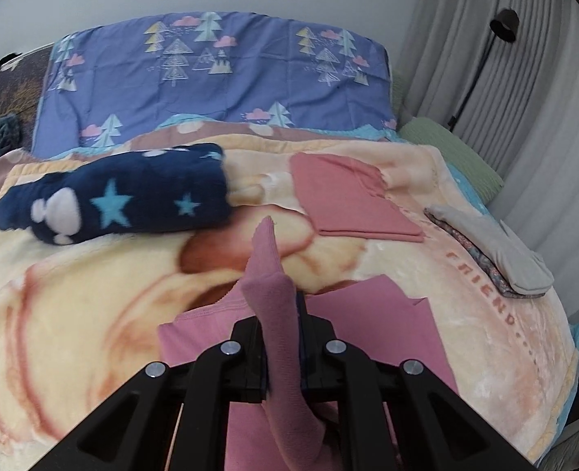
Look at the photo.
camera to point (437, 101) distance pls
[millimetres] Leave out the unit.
997
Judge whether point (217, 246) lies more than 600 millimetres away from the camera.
No
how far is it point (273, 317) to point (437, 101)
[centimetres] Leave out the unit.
139.8
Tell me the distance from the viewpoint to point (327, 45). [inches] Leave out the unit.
31.9
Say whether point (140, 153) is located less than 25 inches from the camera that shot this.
Yes
